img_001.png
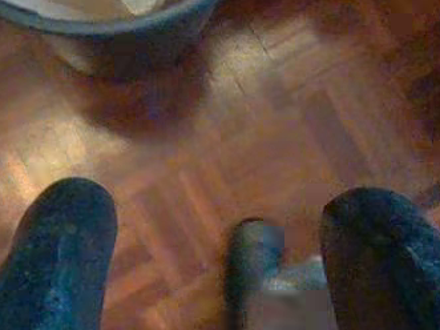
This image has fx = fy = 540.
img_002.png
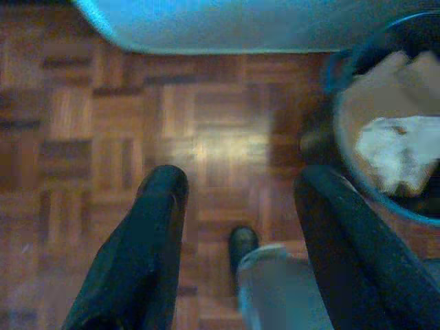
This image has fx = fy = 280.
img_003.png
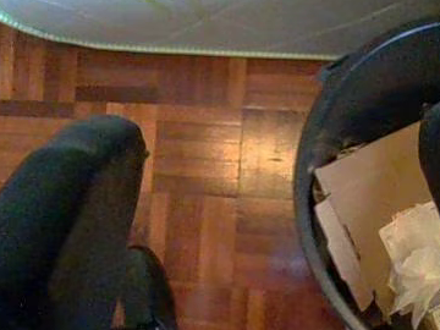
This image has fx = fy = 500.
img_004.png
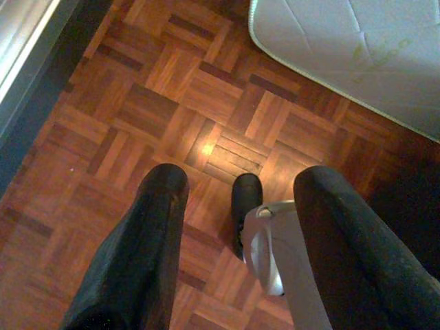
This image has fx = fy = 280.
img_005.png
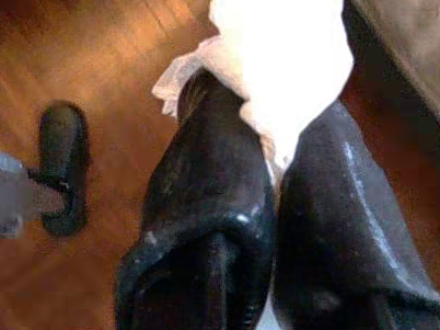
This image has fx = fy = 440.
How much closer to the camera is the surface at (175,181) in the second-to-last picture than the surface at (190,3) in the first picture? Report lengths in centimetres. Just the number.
28.3
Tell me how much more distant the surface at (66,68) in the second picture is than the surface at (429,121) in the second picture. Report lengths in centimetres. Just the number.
19.2
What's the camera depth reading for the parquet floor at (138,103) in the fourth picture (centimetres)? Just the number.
65.8
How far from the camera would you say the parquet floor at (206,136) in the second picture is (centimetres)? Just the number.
63.8
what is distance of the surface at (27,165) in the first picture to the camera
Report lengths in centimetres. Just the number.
62.4
